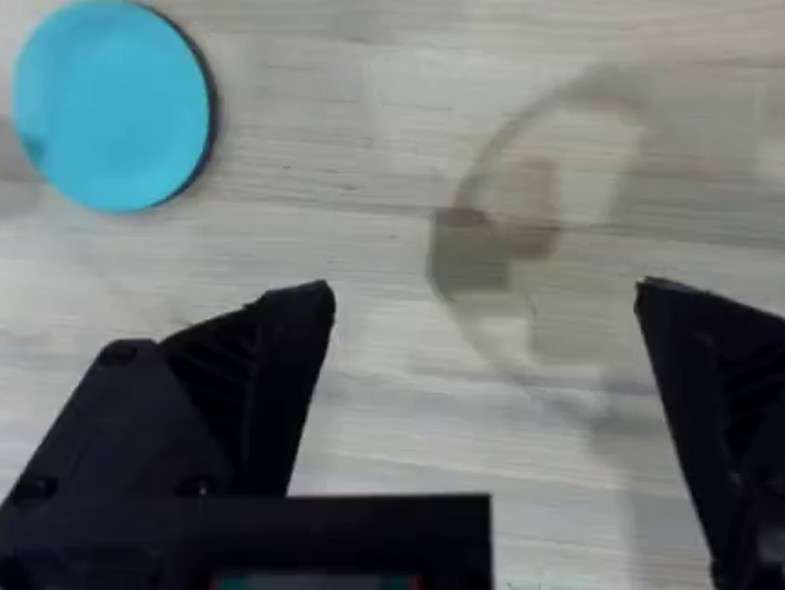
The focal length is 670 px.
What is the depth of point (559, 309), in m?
0.36
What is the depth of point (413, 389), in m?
0.38
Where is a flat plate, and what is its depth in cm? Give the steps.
Location: (112, 105)
Endpoints: (11, 105), (216, 105)
Size in pixels = 216 - 11 = 205 px
Real size: about 11.9 cm
Depth = focal length * real size / size in pixels = 670 * 11.9 / 205 = 38.9 cm
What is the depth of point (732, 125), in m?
0.34
